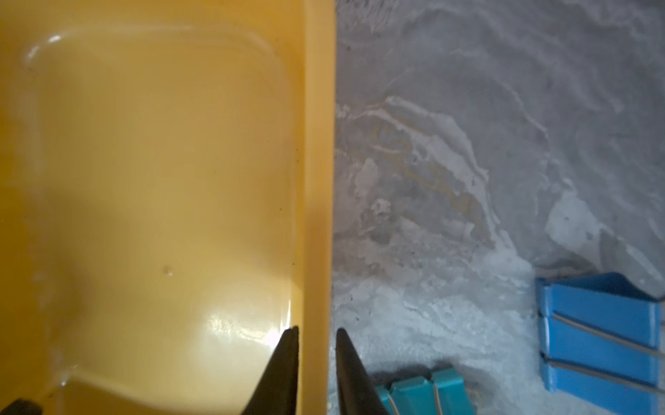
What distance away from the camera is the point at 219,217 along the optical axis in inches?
4.45

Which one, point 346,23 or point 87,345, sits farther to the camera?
point 87,345

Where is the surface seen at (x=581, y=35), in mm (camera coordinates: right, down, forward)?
(102, -66, 104)

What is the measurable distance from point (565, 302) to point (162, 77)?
0.20 meters

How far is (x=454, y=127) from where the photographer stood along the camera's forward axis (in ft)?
0.36

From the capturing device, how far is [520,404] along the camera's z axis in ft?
0.42

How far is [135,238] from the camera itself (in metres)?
0.12

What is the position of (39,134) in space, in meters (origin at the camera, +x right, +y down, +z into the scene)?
(-0.147, -0.034, 0.108)

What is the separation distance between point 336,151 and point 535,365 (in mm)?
138

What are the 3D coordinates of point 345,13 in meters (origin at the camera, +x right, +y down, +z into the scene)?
(0.005, -0.078, 0.102)

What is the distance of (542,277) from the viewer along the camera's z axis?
0.388 ft

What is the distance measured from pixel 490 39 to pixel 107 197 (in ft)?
0.63

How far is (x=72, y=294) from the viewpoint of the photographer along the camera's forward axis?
12.1cm

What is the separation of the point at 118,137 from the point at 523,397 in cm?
23.5

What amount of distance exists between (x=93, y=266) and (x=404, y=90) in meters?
0.18

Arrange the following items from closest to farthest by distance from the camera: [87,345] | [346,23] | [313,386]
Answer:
[313,386], [346,23], [87,345]

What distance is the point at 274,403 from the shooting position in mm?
60

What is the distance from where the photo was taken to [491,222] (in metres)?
0.12

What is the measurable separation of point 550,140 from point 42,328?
10.62 inches

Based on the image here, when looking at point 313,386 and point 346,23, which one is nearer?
point 313,386

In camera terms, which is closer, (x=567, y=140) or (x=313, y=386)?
(x=313, y=386)

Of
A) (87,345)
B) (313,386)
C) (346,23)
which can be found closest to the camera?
(313,386)

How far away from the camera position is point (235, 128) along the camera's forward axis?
4.20 inches
